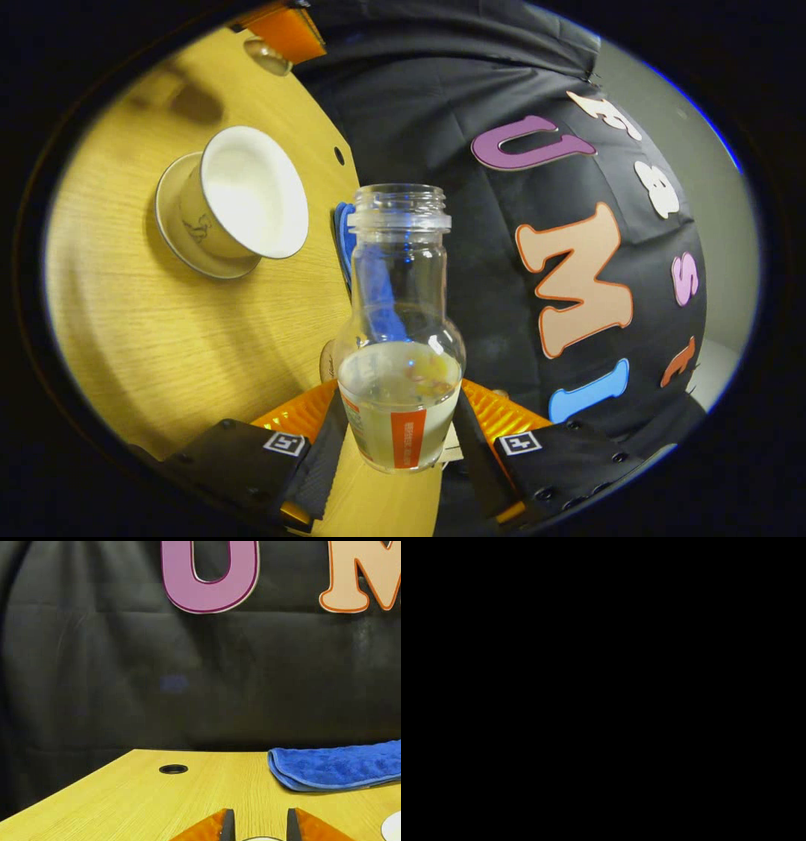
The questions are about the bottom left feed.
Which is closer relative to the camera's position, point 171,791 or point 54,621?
point 171,791

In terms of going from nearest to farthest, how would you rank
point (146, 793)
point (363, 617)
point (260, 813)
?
point (260, 813) → point (146, 793) → point (363, 617)

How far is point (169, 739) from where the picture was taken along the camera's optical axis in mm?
677

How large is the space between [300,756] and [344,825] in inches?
8.87

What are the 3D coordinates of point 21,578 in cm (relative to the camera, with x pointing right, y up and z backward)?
(-49.7, 32.7, -62.8)

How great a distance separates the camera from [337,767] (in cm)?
41.3

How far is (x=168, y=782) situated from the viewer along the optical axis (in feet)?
1.533

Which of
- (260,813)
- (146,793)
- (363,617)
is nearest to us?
(260,813)

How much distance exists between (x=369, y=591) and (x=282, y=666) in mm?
278

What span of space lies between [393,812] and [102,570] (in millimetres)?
795

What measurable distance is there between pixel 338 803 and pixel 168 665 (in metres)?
0.472

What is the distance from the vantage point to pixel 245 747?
2.131 feet

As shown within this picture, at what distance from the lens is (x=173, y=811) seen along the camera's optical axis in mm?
352

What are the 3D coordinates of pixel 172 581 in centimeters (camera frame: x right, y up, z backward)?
(-7.2, 27.9, -62.1)

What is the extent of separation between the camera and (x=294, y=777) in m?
0.394

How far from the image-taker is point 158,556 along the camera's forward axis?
0.630 m

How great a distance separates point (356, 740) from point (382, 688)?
0.150 metres

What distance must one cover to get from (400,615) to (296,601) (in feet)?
0.811

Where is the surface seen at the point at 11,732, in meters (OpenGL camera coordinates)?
(-0.493, -0.118, -0.639)

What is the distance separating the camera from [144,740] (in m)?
0.685

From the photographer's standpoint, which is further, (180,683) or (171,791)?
(180,683)

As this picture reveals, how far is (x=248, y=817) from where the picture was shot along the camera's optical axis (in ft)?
1.072

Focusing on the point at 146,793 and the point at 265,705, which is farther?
the point at 265,705
